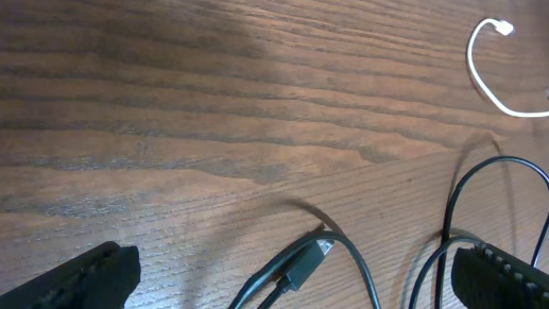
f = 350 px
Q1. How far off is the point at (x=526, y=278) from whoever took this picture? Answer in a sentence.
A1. The scene depth at the point at (x=526, y=278) is 7.3 centimeters.

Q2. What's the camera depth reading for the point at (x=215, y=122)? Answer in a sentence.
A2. Looking through the camera, the point at (x=215, y=122) is about 18.0 centimeters away.

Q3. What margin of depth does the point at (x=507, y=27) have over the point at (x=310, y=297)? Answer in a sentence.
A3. In this image, the point at (x=507, y=27) is behind the point at (x=310, y=297) by roughly 13.4 centimeters.

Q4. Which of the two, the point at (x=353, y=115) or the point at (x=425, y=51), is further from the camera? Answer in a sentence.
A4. Of the point at (x=353, y=115) and the point at (x=425, y=51), the more distant from the viewpoint is the point at (x=425, y=51).

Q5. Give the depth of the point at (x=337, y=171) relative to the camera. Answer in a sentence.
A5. From the look of it, the point at (x=337, y=171) is 22.0 centimeters from the camera.

